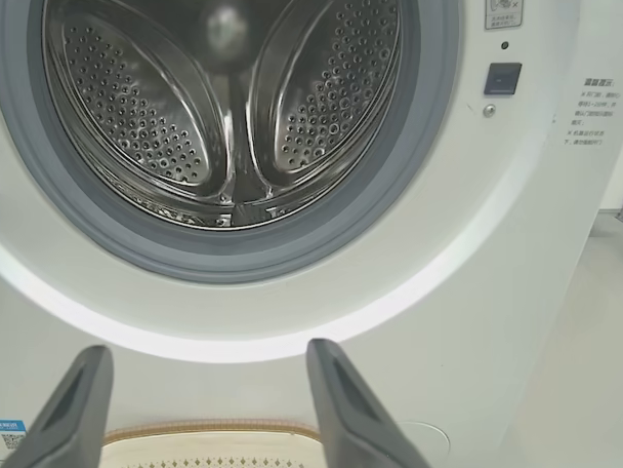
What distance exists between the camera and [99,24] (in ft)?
1.962

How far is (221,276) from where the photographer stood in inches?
17.38

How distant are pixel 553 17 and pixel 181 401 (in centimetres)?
42.7

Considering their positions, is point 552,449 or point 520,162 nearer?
point 520,162

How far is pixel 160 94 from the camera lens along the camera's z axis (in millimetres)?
660

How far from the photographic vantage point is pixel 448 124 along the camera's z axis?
419 millimetres

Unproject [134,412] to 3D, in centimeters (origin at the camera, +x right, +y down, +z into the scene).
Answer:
(-17.8, 18.1, 47.6)

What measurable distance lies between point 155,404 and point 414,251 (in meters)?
0.286

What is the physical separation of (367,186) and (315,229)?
5.4cm

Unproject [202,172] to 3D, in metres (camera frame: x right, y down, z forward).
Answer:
(-0.153, -0.086, 0.707)

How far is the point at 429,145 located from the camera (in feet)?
1.385

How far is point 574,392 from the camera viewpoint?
0.802m

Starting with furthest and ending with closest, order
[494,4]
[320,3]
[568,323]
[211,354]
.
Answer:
[568,323]
[320,3]
[211,354]
[494,4]

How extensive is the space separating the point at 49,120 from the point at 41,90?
0.075 ft

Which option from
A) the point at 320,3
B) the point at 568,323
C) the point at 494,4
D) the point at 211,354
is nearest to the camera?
the point at 494,4

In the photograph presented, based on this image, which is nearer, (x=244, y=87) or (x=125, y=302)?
(x=125, y=302)

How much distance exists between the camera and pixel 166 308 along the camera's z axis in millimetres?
447

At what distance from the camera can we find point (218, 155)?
27.91 inches

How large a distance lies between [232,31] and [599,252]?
939 millimetres

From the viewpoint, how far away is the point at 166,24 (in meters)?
0.620

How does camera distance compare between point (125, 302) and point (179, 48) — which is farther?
point (179, 48)

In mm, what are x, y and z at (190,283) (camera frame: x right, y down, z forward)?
(-108, 44, 441)

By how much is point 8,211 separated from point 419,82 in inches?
13.27
